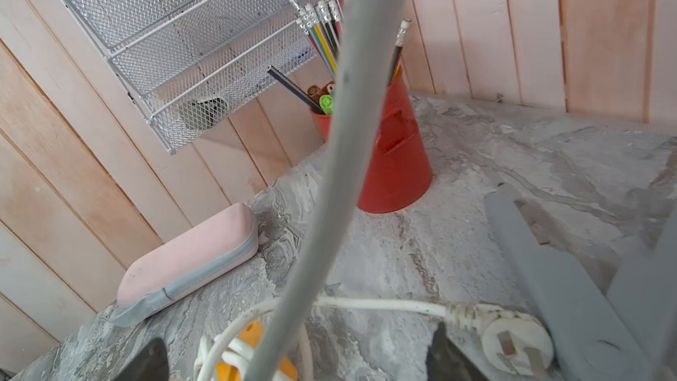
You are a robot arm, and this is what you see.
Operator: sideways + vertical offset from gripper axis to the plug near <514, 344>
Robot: right by 12.1 cm, down by 8.5 cm
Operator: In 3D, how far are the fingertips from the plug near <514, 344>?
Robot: 16.3 cm
